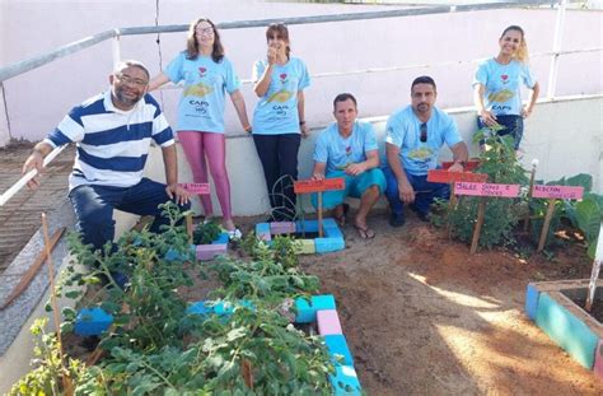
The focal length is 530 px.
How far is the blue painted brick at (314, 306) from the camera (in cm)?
290.2
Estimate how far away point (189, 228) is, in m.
3.537
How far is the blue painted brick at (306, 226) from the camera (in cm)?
434.4
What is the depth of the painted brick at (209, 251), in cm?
381.8
